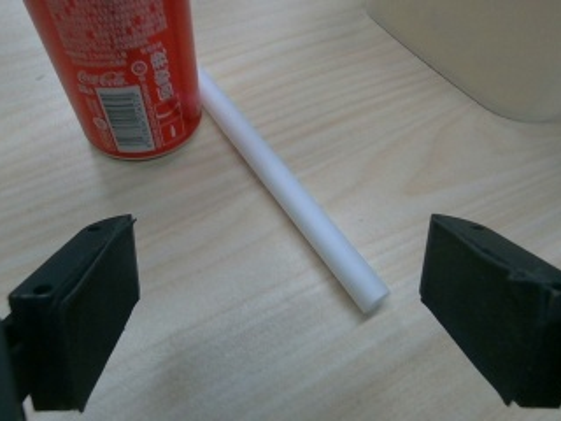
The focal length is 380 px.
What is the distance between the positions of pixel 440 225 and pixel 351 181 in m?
0.085

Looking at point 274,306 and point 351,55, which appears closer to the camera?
point 274,306

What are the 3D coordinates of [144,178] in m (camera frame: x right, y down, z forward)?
(-0.061, -0.014, 0.165)

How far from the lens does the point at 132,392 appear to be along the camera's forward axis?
0.387ft

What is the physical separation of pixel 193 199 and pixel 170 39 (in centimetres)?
6.3

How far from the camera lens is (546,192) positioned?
18.1 cm

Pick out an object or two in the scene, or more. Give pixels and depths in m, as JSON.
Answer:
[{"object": "white straw", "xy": [293, 200], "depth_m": 0.154}, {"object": "red can", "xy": [123, 74], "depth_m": 0.130}]

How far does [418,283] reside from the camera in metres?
0.149

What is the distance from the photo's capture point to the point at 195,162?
17.3 cm

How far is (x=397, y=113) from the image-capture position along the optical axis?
0.203m

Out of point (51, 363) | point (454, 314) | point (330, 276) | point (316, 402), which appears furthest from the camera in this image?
point (330, 276)

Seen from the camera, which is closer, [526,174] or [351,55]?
[526,174]

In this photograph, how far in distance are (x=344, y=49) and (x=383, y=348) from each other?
0.571 ft

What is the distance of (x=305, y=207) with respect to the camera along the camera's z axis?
0.151m

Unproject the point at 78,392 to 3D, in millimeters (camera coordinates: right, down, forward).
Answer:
(-36, 32, 65)

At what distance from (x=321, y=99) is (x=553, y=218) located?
0.390 ft

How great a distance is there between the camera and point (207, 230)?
0.504 feet

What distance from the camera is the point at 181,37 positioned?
137mm
